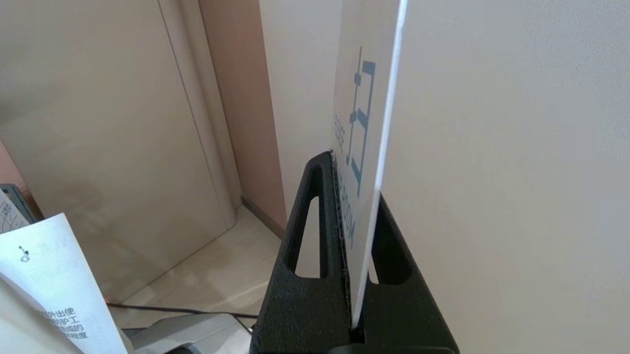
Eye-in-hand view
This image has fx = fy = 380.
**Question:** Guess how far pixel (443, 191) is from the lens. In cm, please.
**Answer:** 47.9cm.

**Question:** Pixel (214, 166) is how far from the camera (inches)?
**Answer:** It's roughly 39.9in from the lens.

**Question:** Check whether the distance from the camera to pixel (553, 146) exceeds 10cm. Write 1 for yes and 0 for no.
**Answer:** 1

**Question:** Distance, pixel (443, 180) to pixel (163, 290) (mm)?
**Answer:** 851mm

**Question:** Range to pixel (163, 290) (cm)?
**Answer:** Its depth is about 101.1cm.

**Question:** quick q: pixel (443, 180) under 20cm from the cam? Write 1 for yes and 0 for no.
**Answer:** 0

